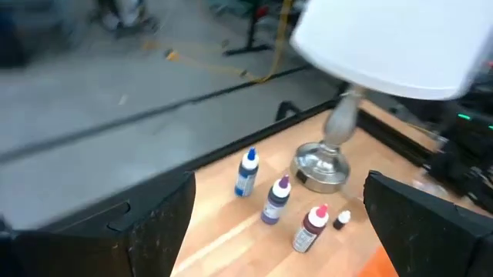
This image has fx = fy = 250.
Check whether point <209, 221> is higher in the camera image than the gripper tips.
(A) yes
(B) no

(B) no

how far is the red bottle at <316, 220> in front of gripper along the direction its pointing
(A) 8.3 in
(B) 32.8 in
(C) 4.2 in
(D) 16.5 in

(A) 8.3 in

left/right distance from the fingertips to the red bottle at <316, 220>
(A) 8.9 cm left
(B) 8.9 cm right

(B) 8.9 cm right

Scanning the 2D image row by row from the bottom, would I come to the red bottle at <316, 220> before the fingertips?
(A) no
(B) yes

(B) yes

